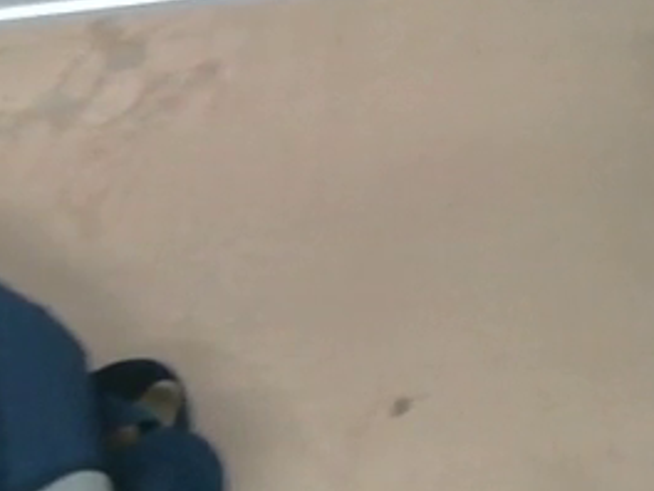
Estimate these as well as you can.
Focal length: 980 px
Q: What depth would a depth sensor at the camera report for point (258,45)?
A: Around 51.5 centimetres.
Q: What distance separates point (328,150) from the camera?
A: Around 47.3 centimetres.
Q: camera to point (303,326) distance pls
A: Around 41.6 centimetres.
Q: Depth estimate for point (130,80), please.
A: Around 49.9 centimetres.
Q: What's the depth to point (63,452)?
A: Around 31.6 centimetres.
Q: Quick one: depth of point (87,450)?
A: Around 31.9 centimetres.
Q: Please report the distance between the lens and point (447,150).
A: Around 47.4 centimetres.
